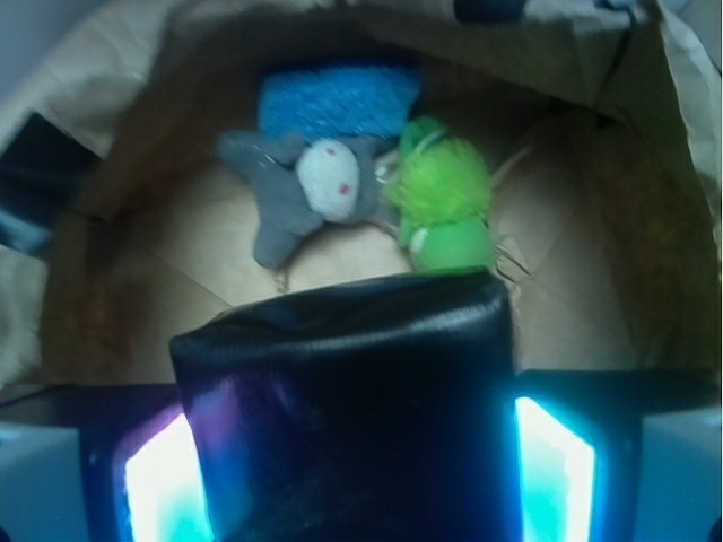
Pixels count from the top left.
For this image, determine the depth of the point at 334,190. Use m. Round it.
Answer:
The depth is 0.16 m.
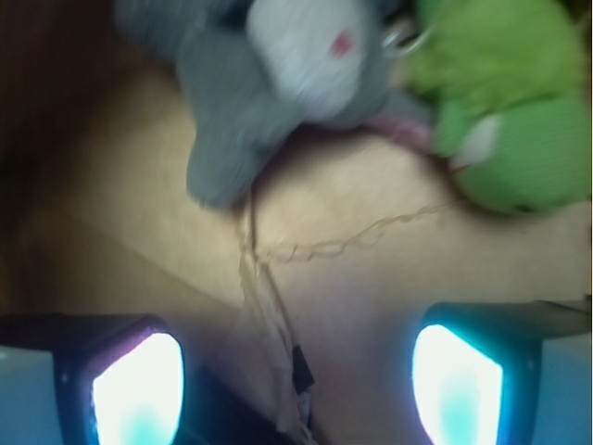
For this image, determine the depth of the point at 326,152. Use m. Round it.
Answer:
The depth is 0.10 m.
